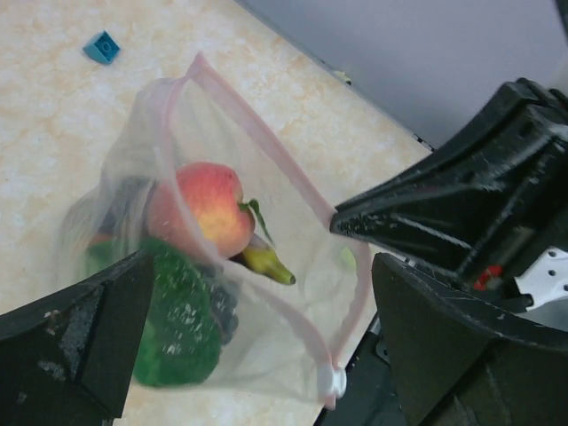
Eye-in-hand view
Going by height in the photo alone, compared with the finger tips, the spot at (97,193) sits higher.
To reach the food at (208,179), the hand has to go left.
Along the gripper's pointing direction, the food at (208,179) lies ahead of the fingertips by 3.7 inches.
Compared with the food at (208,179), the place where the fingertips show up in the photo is lower.
